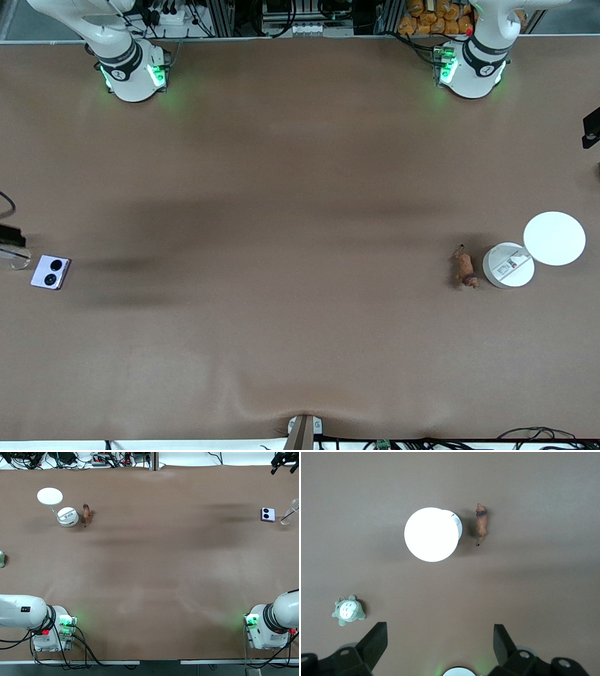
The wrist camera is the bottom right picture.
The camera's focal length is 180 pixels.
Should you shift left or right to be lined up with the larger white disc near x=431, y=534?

left

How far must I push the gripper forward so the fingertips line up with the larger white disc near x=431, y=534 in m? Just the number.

0.233

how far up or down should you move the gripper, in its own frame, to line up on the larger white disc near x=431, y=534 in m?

0.109 up

